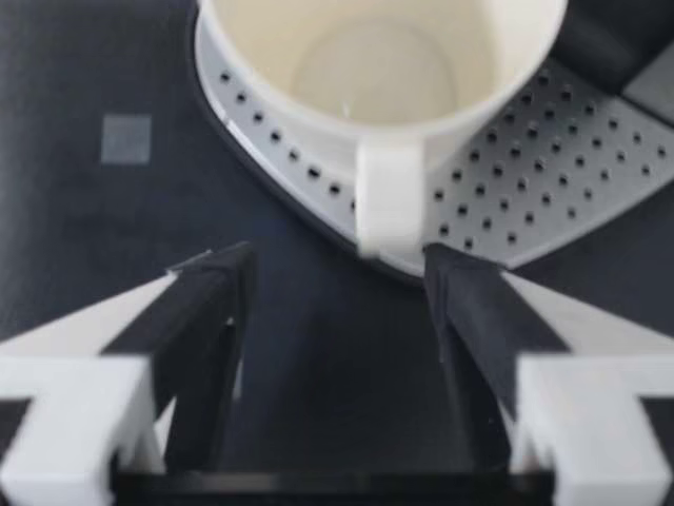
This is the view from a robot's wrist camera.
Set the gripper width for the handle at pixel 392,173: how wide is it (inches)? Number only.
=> 0.6
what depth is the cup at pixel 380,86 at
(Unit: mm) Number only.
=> 228
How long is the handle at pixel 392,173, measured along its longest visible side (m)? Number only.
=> 0.025
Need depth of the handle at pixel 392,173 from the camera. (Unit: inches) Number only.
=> 5.8
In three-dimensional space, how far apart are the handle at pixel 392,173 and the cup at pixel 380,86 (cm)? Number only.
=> 9.0
